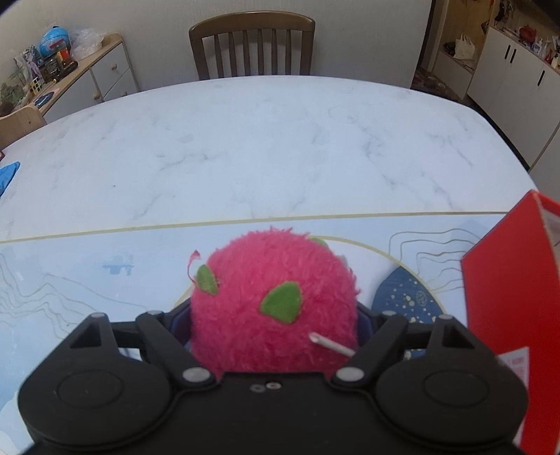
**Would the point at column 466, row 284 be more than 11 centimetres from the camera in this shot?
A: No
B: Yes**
B: Yes

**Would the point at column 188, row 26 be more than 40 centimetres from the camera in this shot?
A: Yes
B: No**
A: Yes

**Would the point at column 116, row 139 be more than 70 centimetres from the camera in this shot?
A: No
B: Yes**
A: No

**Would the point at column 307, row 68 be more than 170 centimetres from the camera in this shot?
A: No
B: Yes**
A: No

